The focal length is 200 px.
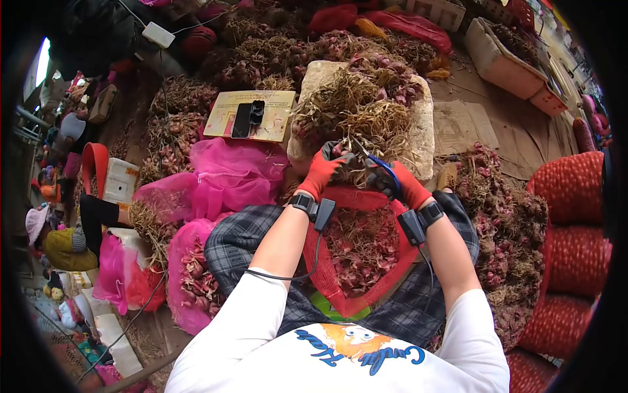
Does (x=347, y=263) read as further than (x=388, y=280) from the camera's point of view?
Yes

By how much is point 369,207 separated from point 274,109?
527 millimetres

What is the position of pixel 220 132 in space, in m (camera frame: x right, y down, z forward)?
(-0.384, -0.254, 0.759)

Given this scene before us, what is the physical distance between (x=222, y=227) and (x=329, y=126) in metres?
0.383

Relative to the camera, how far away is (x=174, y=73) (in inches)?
34.31

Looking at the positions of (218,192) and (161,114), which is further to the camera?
(161,114)

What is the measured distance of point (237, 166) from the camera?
0.736 m

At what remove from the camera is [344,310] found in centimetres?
46.1

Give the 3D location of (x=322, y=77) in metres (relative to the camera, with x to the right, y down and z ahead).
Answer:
(0.037, -0.391, 0.601)

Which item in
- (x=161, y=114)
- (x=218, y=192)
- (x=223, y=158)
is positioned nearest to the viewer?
(x=218, y=192)

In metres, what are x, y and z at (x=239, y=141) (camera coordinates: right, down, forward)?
(-0.288, -0.203, 0.745)

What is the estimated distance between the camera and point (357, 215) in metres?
0.523

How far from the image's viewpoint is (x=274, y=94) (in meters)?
0.753

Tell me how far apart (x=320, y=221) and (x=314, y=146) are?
0.824 ft

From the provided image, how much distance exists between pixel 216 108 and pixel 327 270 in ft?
2.668

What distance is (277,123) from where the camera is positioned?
0.729 meters

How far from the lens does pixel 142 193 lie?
0.722 meters

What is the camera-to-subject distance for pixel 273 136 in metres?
0.717

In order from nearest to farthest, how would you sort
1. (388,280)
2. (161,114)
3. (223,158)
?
1. (388,280)
2. (223,158)
3. (161,114)

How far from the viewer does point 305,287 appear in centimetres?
75.3

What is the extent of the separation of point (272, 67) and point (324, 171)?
71.9cm

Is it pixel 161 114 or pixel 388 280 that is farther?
pixel 161 114

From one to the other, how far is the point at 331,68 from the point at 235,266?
0.671 meters
